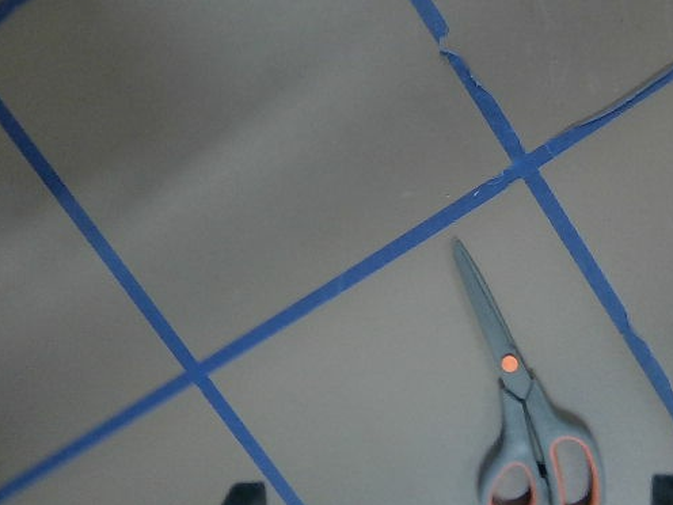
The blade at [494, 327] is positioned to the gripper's right.
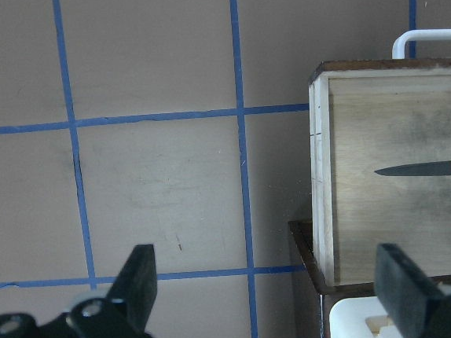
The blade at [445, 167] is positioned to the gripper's right.
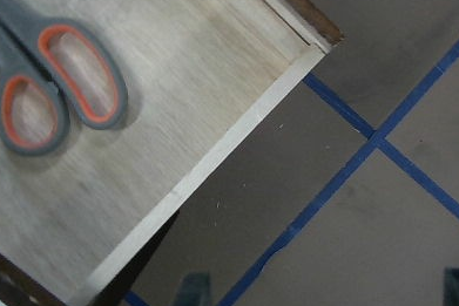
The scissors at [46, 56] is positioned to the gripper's left.
